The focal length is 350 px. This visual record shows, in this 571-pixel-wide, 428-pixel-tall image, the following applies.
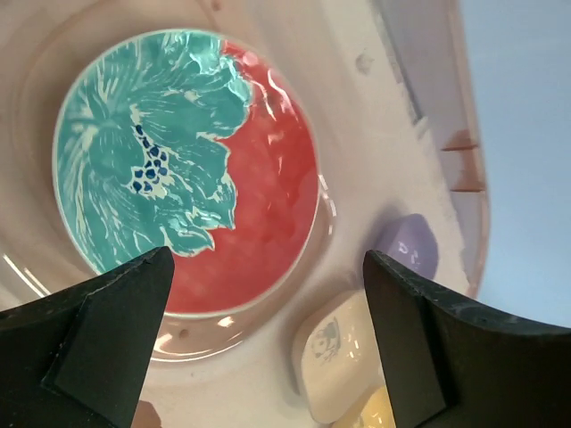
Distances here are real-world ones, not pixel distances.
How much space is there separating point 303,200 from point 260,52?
142 millimetres

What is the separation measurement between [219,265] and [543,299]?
72.9 cm

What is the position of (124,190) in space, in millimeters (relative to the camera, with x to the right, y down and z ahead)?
(-107, -19, 241)

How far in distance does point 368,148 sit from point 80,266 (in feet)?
1.145

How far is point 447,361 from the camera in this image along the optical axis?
75 mm

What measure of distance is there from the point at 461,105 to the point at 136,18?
44.8cm

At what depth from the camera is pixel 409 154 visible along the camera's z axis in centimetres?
51.9

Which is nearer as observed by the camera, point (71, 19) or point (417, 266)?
point (71, 19)

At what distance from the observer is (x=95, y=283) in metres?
0.102

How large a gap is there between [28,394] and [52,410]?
11 millimetres

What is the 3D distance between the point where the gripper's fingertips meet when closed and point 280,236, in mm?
167

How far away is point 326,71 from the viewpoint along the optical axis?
1.249 feet

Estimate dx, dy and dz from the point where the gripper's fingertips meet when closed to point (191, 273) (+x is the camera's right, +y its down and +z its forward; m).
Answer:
(-0.063, 0.027, 0.124)

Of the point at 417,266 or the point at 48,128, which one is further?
the point at 417,266

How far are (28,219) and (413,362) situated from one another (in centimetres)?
23.6

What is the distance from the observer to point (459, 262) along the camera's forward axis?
2.309 ft

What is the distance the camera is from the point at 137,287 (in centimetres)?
11.6

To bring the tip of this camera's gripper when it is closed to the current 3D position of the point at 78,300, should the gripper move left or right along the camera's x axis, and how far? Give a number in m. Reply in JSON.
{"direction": "left", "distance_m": 0.045}

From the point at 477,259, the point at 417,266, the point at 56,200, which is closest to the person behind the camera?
the point at 56,200

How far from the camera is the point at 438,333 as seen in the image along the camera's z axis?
0.260 feet

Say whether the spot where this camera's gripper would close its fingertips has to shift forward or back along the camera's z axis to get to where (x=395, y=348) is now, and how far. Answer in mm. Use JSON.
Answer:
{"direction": "back", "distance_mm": 41}

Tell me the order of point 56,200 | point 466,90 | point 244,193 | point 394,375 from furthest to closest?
point 466,90
point 244,193
point 56,200
point 394,375

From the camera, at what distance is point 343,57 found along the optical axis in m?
0.397

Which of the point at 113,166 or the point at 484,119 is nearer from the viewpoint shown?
the point at 113,166

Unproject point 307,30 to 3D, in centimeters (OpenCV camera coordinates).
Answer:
(2.9, -19.0, 35.5)

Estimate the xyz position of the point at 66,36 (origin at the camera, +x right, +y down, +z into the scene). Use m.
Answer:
(-0.136, -0.116, 0.221)

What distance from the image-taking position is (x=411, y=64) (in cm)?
49.9
